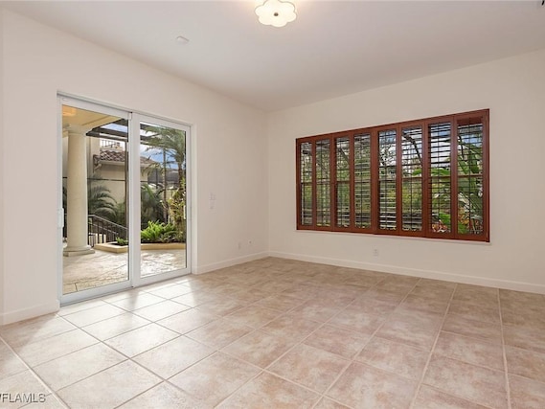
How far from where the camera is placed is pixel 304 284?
3.96 meters

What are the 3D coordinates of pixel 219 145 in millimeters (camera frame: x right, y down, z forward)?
(-883, -1004, 4979)

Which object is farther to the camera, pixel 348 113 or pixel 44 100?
pixel 348 113

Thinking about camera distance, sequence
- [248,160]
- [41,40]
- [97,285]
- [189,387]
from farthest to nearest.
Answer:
[248,160]
[97,285]
[41,40]
[189,387]

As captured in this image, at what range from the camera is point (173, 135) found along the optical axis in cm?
448

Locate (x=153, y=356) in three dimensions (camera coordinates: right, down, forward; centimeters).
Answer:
(-87, 112, 219)

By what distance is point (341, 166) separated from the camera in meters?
5.05

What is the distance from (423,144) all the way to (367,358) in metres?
3.26

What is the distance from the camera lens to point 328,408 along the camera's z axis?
1591mm

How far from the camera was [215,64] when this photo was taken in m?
3.88

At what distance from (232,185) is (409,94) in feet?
10.5

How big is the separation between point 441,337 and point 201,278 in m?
3.16

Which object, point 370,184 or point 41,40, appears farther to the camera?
point 370,184

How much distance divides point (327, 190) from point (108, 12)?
381 centimetres

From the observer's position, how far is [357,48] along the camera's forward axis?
11.1ft

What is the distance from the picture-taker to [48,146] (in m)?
3.11

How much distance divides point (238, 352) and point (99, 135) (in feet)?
10.2

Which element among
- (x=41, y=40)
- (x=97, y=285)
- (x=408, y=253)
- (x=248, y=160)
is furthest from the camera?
(x=248, y=160)

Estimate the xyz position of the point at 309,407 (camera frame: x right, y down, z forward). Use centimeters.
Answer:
(21, 112, 160)

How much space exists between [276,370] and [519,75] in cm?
434

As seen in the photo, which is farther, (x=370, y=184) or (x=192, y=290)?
(x=370, y=184)

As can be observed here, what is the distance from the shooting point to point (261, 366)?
6.64 feet

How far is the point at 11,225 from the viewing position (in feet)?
9.47
